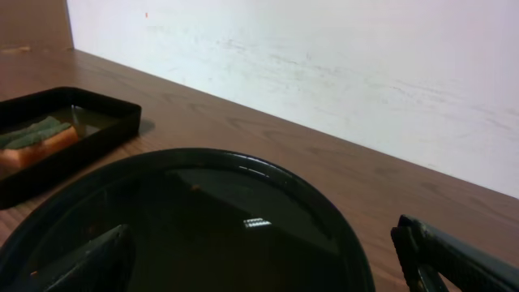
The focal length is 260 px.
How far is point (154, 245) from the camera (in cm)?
28.4
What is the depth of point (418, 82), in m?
0.51
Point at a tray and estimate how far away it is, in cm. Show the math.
Location: (259, 242)
Edges: (24, 220), (345, 220)
Size in pixels = 345 - 24 = 321 px
Actual size: about 36.0 cm
Depth = focal length * actual size / size in pixels = 260 * 36.0 / 321 = 29.2 cm
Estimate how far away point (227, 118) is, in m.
0.61
